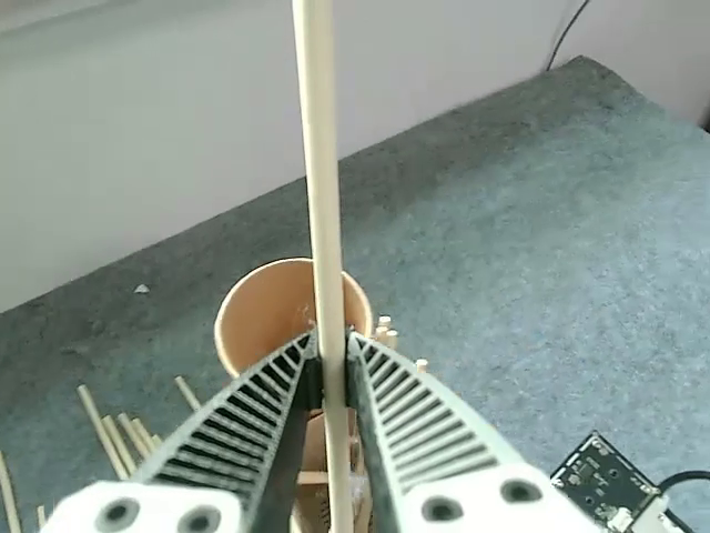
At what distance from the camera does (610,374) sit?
0.418 metres

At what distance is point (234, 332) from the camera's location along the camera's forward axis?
25.6 cm

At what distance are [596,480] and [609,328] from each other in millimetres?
242

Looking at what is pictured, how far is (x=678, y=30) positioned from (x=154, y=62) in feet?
2.760

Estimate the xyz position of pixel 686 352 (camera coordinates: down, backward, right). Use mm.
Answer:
(74, -429, 283)

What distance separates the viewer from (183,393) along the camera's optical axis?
414 mm

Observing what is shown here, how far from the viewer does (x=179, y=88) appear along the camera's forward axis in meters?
0.416

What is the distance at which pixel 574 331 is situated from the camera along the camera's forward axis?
0.444 metres

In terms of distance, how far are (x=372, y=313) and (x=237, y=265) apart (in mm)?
142

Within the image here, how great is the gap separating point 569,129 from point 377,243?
0.296 m

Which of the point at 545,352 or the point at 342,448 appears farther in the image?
the point at 545,352

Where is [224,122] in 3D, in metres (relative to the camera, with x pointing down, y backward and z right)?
(-0.132, -0.461, -0.119)

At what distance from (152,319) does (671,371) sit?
45.1 centimetres

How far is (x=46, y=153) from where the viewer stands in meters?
0.390

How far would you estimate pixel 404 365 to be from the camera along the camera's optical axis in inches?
4.39

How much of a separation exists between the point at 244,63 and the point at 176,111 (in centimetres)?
7.1

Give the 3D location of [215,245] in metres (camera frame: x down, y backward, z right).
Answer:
(-0.021, -0.508, -0.140)

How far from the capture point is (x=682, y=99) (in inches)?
40.51

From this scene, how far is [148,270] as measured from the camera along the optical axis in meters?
0.489

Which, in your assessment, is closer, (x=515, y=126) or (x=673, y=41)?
(x=515, y=126)

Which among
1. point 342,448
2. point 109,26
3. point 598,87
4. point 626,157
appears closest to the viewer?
point 342,448

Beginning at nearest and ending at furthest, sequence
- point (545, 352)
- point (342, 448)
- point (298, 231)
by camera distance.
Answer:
1. point (342, 448)
2. point (545, 352)
3. point (298, 231)

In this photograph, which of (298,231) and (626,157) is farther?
(626,157)
